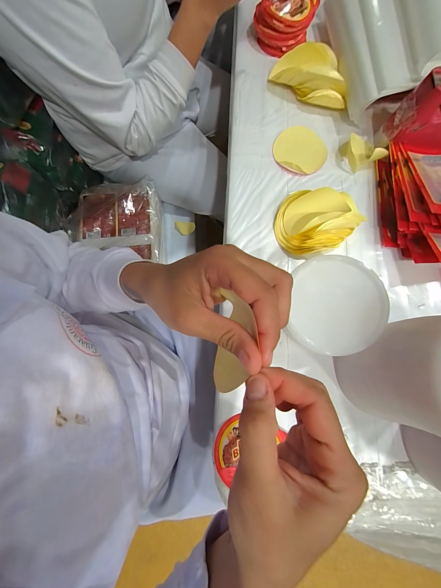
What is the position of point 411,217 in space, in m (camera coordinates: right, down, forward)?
(0.279, -0.112, 0.328)

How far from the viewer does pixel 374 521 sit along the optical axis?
28.3 cm

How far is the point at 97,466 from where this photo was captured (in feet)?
0.678

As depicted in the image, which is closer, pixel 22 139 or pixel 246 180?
pixel 246 180

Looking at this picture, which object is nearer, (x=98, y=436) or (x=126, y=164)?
(x=98, y=436)

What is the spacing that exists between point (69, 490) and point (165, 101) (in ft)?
1.804

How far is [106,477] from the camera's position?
0.212 m

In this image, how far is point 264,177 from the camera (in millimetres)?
394

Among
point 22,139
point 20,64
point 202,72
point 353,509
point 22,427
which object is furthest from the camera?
point 202,72

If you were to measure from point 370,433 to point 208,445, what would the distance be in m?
0.260

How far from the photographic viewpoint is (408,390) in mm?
224

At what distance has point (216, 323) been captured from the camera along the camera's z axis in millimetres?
160

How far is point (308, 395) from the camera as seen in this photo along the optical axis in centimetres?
14.2

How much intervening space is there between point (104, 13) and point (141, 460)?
629 mm

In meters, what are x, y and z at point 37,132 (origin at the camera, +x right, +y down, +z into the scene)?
(-0.387, -0.341, 0.473)

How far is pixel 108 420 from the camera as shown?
0.234 m

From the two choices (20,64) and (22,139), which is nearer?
(20,64)

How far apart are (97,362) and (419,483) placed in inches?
17.17

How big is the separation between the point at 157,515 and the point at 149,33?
2.736ft

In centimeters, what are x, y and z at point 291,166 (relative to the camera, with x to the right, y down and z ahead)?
(12.5, -22.5, 39.4)

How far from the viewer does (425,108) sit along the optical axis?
336 mm

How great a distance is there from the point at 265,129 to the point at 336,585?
142.7 cm

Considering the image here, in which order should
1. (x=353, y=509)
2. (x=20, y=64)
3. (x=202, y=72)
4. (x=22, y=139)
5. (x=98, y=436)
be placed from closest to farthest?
(x=353, y=509) → (x=98, y=436) → (x=20, y=64) → (x=22, y=139) → (x=202, y=72)
